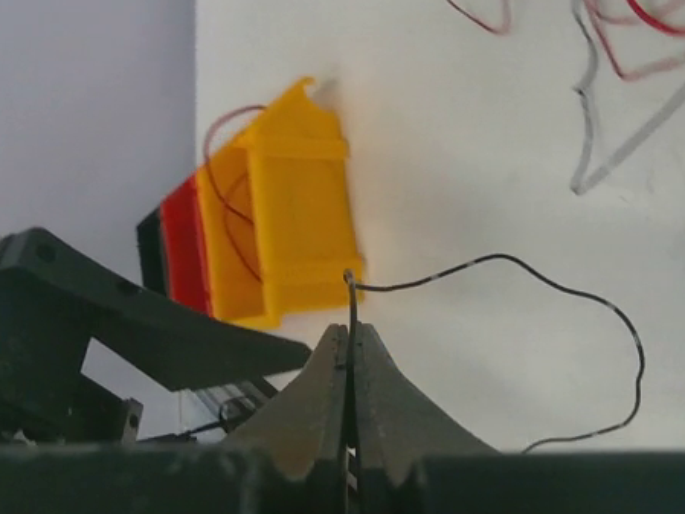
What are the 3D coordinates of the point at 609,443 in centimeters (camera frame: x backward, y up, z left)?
(-27.0, -8.6, -12.3)

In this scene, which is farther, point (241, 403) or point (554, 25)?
point (241, 403)

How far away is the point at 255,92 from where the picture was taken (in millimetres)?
583

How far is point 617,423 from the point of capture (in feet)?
0.870

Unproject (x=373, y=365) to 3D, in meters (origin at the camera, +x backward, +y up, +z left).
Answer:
(-0.110, -0.020, -0.006)

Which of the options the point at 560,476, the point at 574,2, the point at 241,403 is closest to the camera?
the point at 560,476

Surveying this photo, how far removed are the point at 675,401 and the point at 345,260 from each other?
237 mm

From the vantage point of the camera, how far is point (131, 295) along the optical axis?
0.236 meters

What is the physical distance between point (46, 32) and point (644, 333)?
28.05 inches

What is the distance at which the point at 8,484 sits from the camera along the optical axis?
0.033 meters

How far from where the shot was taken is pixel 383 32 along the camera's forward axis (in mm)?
398

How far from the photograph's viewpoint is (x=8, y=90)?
2.257 ft

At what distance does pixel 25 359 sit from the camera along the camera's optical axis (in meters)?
0.212

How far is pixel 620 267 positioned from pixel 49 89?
2.234 feet

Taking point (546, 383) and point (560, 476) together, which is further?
point (546, 383)

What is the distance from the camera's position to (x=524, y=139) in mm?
303

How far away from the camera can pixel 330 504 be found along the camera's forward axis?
4.9 centimetres

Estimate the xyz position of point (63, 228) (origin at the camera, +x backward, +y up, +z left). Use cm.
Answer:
(-74.8, 3.6, 34.8)

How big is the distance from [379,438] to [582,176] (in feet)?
0.762

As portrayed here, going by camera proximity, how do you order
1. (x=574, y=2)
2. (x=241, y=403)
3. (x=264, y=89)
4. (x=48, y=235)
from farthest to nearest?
1. (x=241, y=403)
2. (x=264, y=89)
3. (x=574, y=2)
4. (x=48, y=235)

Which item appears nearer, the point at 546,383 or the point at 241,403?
the point at 546,383

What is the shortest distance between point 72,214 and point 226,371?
0.575m

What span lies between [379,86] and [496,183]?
5.10 inches
